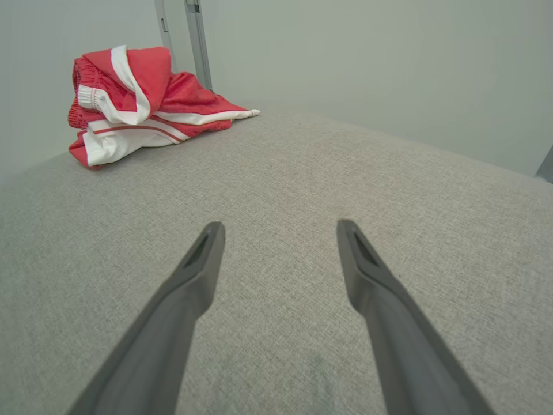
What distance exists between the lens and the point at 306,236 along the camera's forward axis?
0.745ft

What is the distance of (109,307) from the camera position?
194 millimetres

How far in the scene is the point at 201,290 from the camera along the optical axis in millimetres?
81

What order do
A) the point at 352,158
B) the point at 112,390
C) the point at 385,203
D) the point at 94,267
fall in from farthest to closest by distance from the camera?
the point at 352,158
the point at 385,203
the point at 94,267
the point at 112,390

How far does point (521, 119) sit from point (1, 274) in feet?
2.560

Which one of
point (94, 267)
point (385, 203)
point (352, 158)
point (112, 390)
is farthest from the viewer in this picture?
point (352, 158)

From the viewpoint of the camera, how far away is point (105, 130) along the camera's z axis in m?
0.319

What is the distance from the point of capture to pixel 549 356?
151 mm

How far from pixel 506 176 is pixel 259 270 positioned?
29.0 cm

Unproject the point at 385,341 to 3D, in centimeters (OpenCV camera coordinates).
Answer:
(2.7, 3.3, 7.0)

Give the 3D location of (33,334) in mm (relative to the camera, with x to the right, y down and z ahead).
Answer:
(-170, 88, 188)

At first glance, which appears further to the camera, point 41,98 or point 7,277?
point 41,98

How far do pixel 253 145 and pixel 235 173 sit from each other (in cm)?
6.8

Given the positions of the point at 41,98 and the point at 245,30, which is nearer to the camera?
the point at 41,98

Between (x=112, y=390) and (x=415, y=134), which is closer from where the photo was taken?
(x=112, y=390)

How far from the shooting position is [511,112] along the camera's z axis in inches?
20.57

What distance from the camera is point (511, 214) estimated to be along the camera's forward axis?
245 millimetres

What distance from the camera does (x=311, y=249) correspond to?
0.712 feet

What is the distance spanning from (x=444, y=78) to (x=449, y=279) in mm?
530

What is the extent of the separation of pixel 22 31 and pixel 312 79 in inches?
27.17

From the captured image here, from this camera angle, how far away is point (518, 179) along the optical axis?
0.980ft

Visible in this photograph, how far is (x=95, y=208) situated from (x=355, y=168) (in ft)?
0.888

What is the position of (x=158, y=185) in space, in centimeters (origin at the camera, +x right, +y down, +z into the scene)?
(-12.4, -2.3, 29.7)
